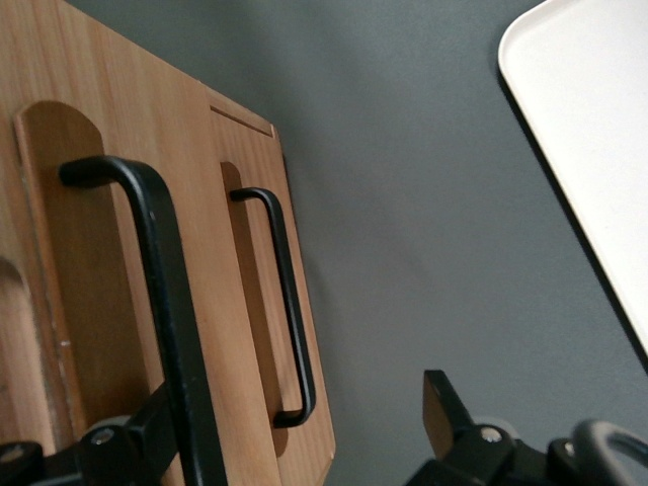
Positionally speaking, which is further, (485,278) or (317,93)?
(317,93)

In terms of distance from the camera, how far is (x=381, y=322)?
37.7 cm

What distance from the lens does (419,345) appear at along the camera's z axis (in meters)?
0.369

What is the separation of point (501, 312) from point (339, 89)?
254 mm

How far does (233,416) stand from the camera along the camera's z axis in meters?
0.218

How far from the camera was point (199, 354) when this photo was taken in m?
0.130

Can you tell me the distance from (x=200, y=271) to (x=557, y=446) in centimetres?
17.9

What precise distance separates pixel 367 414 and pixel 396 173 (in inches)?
9.40

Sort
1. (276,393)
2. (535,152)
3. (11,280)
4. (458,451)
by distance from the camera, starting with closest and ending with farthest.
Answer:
1. (458,451)
2. (11,280)
3. (276,393)
4. (535,152)

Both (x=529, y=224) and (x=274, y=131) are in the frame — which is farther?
(x=274, y=131)

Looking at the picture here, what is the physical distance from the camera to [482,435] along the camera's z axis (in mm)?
94

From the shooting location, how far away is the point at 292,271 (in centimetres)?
27.0

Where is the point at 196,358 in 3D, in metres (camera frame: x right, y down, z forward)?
(-0.044, 0.038, 0.129)

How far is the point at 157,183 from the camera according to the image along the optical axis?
132 mm

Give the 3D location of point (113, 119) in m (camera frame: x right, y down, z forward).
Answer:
(-0.096, -0.055, 0.173)

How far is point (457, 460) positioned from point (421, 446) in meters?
0.330

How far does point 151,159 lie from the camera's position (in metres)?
0.192

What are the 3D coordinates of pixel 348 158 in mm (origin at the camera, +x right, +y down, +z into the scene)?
(19, -81, 373)

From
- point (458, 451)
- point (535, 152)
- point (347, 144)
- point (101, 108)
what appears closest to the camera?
point (458, 451)

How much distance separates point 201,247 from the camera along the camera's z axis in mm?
219

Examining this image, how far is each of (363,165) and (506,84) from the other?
14.0 centimetres

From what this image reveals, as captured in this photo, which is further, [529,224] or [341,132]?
[341,132]

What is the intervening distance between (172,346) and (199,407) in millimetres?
22
